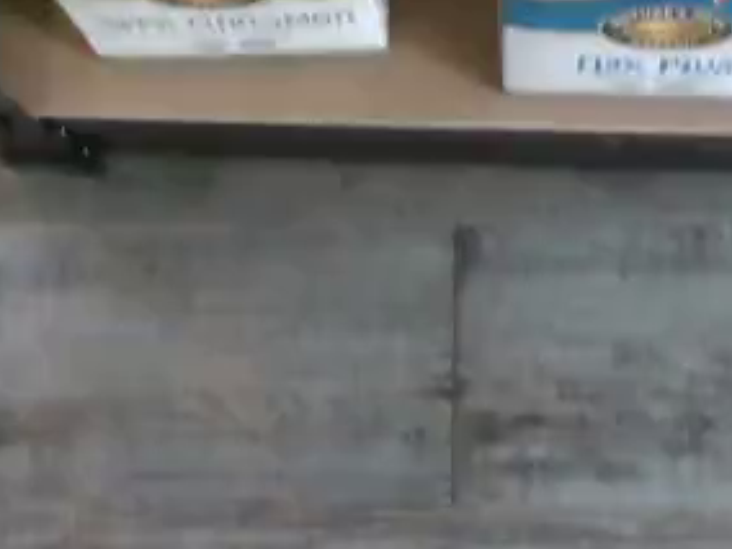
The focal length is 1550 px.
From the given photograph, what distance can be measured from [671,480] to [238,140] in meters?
0.26

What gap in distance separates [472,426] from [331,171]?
5.56 inches

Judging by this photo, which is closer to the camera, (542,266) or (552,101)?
(552,101)

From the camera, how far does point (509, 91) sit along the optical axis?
0.66 metres

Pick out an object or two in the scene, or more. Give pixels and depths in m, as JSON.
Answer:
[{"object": "bottom shelf", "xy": [596, 143], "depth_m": 0.691}]

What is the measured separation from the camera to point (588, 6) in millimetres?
568

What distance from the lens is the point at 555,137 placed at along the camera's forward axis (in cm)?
68.4

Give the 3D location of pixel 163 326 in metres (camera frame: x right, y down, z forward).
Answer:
(-0.097, 0.025, 0.750)

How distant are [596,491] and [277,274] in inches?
7.24

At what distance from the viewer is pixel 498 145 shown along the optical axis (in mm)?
701

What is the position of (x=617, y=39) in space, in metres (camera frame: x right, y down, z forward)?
(0.095, -0.088, 0.594)

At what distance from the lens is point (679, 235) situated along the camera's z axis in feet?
2.40

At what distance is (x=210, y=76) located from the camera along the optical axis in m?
0.68

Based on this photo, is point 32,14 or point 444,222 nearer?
point 32,14

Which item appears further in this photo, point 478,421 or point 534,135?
point 478,421

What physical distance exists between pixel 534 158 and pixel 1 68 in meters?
0.24

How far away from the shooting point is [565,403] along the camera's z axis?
2.372 feet

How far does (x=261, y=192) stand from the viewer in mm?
756
